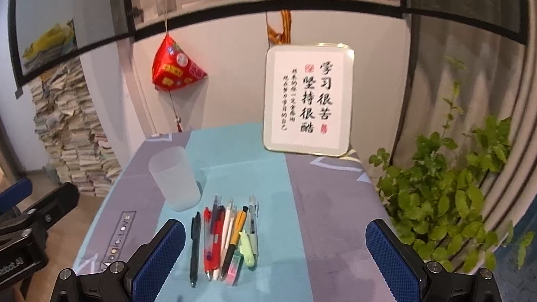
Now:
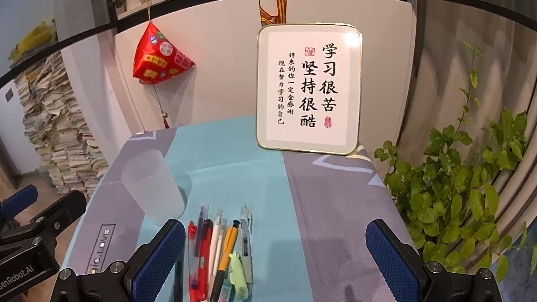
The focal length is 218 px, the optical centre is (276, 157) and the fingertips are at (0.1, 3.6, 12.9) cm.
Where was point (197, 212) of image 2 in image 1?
[212, 200]
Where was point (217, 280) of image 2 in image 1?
[228, 252]
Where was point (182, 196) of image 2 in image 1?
[198, 188]
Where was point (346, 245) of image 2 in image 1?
[336, 228]
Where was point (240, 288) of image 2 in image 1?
[248, 258]
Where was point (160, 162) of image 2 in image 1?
[183, 156]
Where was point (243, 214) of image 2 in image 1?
[251, 201]
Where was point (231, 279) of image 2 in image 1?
[240, 250]
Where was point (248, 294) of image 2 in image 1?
[254, 262]
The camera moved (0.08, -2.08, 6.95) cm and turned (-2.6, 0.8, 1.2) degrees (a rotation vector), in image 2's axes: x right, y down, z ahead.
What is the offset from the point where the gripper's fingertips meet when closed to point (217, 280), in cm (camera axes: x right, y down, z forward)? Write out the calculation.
Same point in image 1: (228, 252)
Lens distortion: too large to triangulate
Estimated depth ≈ 21.9 cm
Right of the camera ≈ -6.9 cm
Down from the camera ≈ 14.4 cm
Offset = (right, down, depth) - fingertips = (-6.9, 14.4, 21.9) - (0.1, 3.6, 12.9) = (-7.0, 10.8, 9.0) cm
Between the fingers? no
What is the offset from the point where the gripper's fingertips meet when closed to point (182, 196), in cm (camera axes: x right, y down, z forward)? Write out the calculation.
Same point in image 1: (198, 188)
Lens distortion: too large to triangulate
Estimated depth ≈ 32.7 cm
Right of the camera ≈ -15.4 cm
Down from the camera ≈ 6.4 cm
Offset = (right, down, depth) - fingertips = (-15.4, 6.4, 32.7) - (0.1, 3.6, 12.9) = (-15.5, 2.8, 19.8) cm
Between the fingers? no
